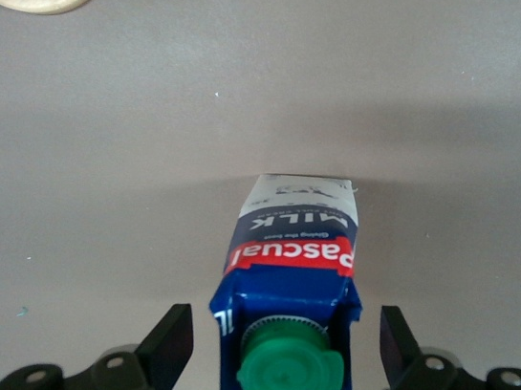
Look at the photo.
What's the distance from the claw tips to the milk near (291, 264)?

approximately 1.8 in

